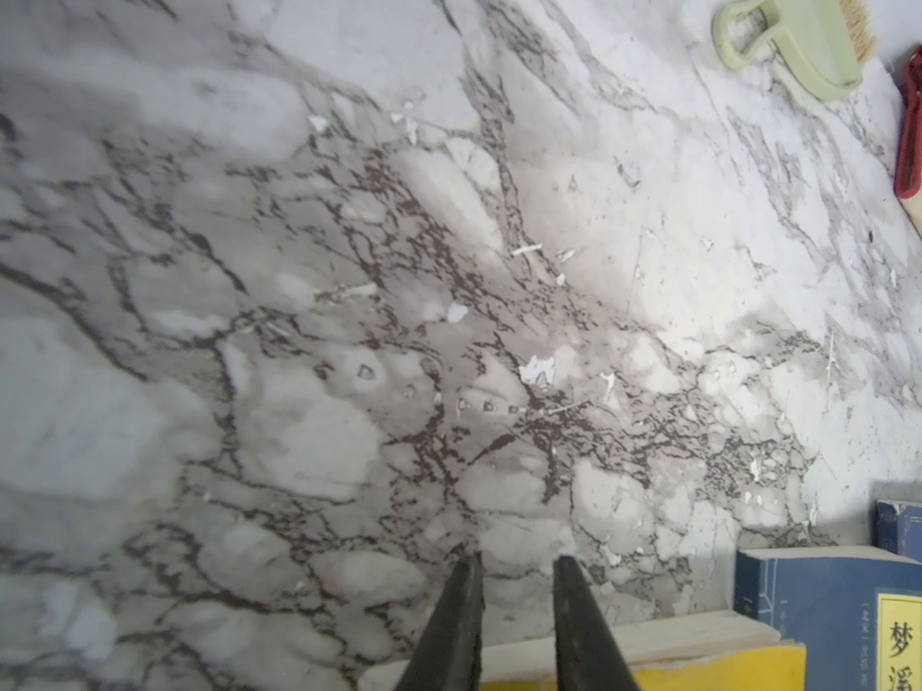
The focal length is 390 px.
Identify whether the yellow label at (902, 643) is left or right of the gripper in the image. right
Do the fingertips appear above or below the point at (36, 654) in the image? above
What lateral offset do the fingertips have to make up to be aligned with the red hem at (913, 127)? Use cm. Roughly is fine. 29 right
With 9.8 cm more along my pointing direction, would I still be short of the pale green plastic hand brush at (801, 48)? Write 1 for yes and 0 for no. 1
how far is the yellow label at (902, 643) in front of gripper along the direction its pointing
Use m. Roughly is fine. 0.03
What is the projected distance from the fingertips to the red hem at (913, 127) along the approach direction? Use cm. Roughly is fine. 26
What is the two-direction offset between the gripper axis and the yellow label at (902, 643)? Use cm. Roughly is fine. 16 right, then 8 down
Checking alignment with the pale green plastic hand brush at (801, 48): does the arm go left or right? right
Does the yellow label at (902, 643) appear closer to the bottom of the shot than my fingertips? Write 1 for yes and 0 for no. 1
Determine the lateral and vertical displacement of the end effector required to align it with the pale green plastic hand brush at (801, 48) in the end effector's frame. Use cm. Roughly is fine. 15 right, then 13 up
